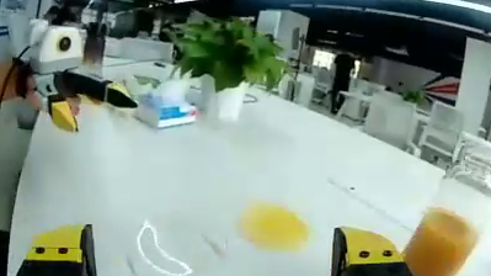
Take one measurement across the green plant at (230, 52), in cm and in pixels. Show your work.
Physical size ≈ 19.6 cm
Edges: (230, 19), (230, 86)
Size in pixels = 86 - 19 = 67 px
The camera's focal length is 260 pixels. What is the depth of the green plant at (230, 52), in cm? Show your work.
Depth = focal length × physical size / size in pixels = 260 × 19.6 / 67 = 76.1 cm
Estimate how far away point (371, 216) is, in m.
0.38
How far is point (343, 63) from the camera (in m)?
4.42
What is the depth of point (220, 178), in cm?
45.7
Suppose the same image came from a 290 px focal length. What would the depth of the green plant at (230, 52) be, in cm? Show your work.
Depth = focal length × physical size / size in pixels = 290 × 19.6 / 67 = 84.8 cm
